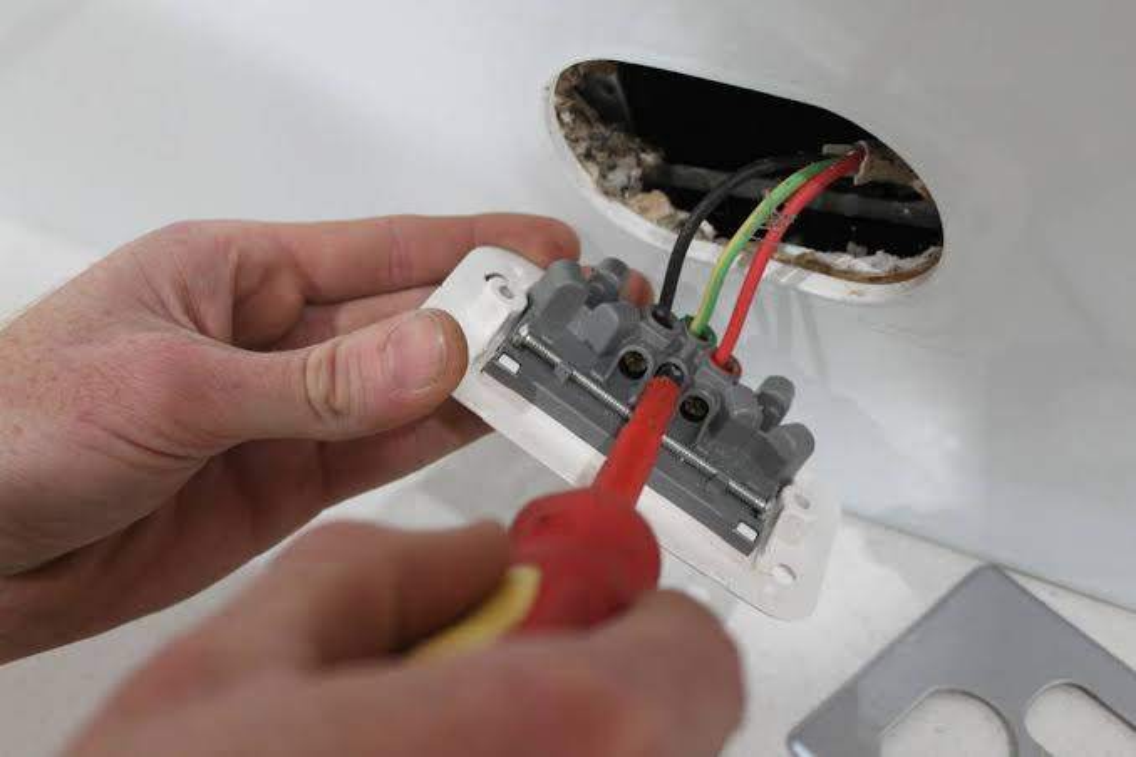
Measured from the camera, the black wire @ [704, 215] is 381 millimeters away.
The z-distance from the camera to the electrical wire @ [773, 248] is 380 millimeters.
